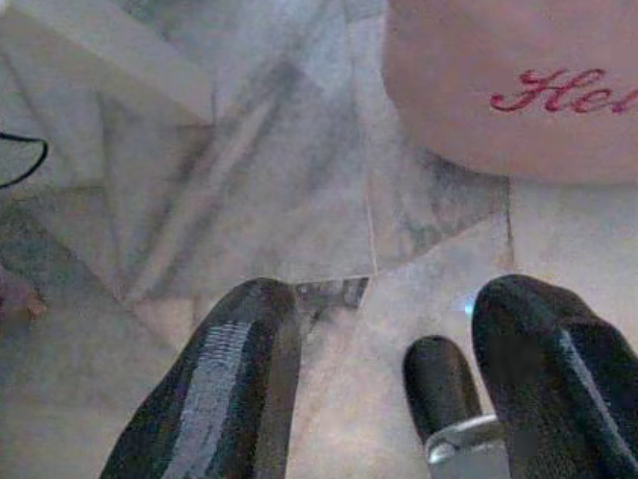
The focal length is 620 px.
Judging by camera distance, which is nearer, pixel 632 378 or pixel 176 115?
pixel 632 378

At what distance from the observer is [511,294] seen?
9.0 centimetres

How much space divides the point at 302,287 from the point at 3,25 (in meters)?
0.39

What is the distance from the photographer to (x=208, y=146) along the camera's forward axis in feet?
2.27

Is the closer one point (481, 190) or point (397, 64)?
point (397, 64)

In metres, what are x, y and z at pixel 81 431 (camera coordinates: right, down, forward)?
(-0.271, 0.219, 0.708)

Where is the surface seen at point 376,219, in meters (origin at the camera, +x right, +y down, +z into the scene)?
(0.061, -0.021, 0.653)

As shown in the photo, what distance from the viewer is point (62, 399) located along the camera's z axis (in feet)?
2.34

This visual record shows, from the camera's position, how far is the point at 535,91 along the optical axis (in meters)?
0.43

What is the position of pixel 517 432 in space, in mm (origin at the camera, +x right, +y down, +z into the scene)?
(28, 28, 86)

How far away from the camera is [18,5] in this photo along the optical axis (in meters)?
0.34

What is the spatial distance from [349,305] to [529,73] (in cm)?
32.1

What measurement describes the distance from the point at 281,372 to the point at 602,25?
369 mm

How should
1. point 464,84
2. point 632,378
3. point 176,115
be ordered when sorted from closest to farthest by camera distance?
point 632,378 < point 464,84 < point 176,115

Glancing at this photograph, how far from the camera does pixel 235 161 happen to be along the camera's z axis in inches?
26.97

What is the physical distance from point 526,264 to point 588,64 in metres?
0.27

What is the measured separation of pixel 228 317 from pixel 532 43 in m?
0.37

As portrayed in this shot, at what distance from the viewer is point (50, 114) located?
72.9cm

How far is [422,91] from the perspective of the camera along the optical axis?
47.3 cm

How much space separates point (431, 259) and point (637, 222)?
0.21 m

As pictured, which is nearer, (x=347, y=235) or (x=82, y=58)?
(x=82, y=58)

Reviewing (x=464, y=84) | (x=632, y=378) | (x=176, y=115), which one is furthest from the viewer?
(x=176, y=115)

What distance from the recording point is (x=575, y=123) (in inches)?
17.62
